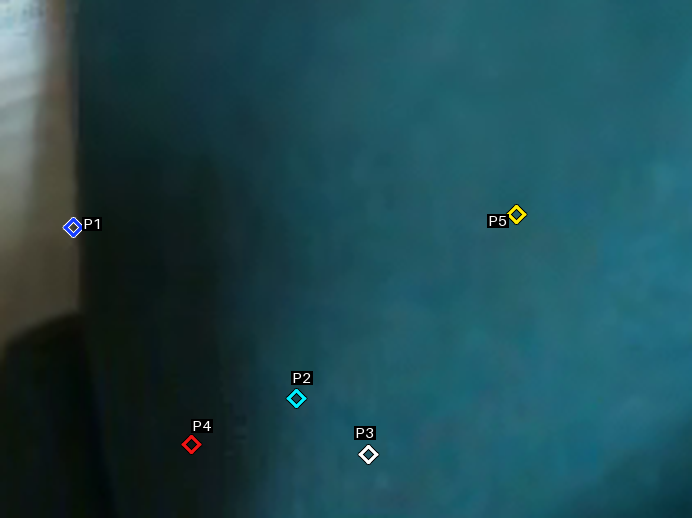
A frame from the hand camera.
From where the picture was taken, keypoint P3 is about 5.2 in away.
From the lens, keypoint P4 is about 5.0 in away.
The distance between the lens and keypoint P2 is 5.1 in.
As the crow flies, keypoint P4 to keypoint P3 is 0.9 in.
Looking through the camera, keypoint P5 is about 5.4 in away.
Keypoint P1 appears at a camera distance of 5.2 in.
